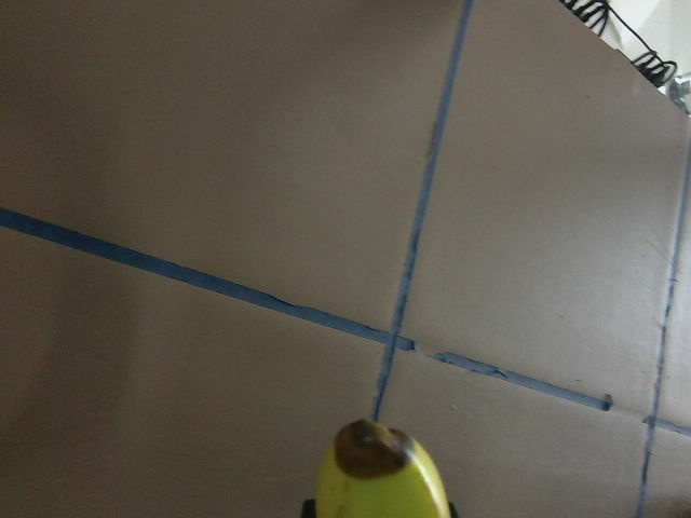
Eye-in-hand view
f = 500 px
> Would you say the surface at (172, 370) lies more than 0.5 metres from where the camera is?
no
